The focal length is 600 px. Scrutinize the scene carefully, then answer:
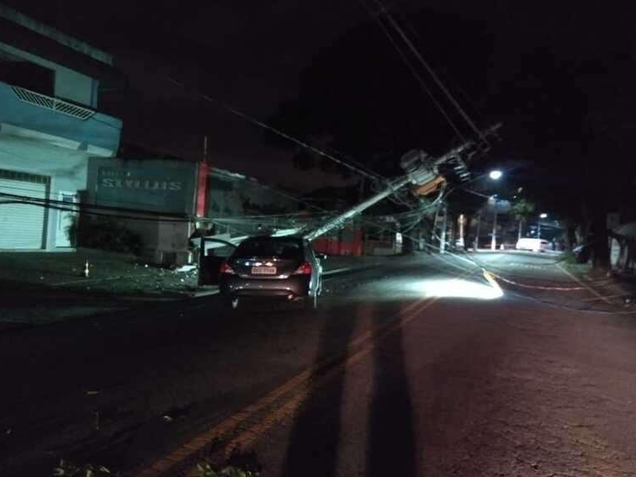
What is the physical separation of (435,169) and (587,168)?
7.43 m

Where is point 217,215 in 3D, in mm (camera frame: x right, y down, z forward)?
(-4579, -1034, 27071)

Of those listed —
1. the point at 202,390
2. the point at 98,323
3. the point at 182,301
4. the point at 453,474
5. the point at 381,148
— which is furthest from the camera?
the point at 381,148

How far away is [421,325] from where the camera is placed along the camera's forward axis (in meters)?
10.9

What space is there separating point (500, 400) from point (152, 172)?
1920cm

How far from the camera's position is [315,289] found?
1290 cm

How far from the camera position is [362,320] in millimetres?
11394

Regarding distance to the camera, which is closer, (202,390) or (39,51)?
(202,390)

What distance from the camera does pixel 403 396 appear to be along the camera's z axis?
623 cm

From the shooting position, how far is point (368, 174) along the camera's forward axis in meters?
31.4

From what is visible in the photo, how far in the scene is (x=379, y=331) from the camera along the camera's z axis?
10.1 m

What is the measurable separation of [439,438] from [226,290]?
23.9ft

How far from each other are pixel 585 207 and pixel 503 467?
3210 cm

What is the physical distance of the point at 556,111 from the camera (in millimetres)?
24116

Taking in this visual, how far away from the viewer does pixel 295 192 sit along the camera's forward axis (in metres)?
38.3

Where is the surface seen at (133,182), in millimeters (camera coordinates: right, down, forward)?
(-7237, -2209, 23236)

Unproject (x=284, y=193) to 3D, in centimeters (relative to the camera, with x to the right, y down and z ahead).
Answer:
(-178, -238, 3181)

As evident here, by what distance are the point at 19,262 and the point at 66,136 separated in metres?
4.82

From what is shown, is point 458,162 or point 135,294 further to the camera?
point 458,162

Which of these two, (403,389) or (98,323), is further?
(98,323)

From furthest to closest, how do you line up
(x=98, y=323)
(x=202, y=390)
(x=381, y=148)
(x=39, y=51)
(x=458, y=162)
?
1. (x=381, y=148)
2. (x=458, y=162)
3. (x=39, y=51)
4. (x=98, y=323)
5. (x=202, y=390)

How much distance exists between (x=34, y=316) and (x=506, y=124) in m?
21.7
